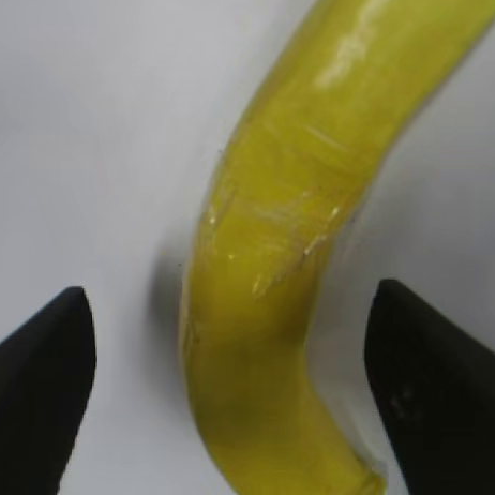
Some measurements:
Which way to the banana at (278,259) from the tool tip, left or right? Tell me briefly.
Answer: Right!
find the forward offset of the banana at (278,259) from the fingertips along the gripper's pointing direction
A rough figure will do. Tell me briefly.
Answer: 1in forward.
